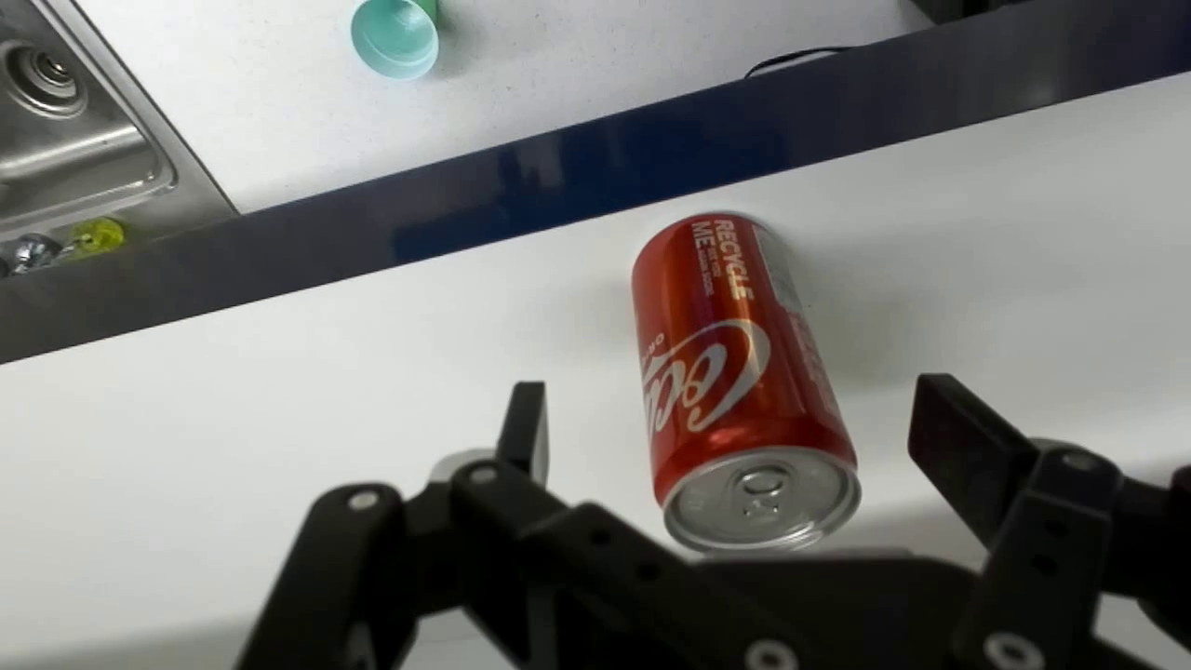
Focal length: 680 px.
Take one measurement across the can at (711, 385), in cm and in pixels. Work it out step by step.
Real size: about 5.4 cm
Edge pixels: (643, 393), (824, 373)
Size in the image = sqrt((824 - 643)^2 + (393 - 373)^2) = 182 px
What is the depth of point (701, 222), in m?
0.237
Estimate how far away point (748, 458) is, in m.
0.176
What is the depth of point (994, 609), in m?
0.074
